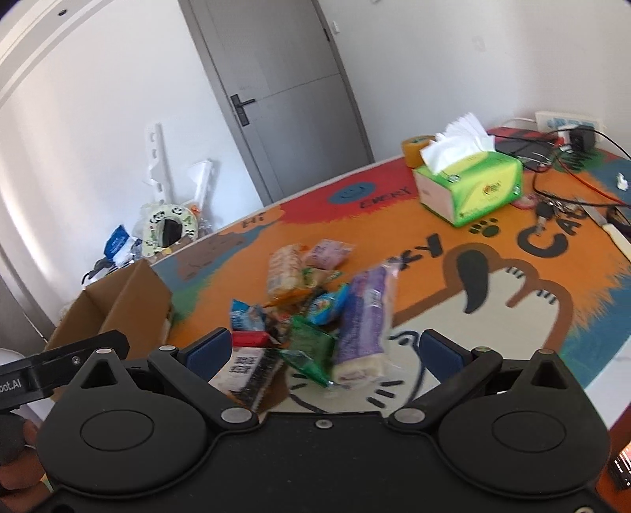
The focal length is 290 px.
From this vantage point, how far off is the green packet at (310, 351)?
It's about 0.227 meters away.

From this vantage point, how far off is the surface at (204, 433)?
It's about 0.048 meters away.

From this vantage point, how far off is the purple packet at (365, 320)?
It's about 0.233 meters away.

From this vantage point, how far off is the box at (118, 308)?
It's about 0.274 meters away.

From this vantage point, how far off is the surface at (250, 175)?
It's about 1.907 meters away.

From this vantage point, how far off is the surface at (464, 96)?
It's about 0.809 meters away.

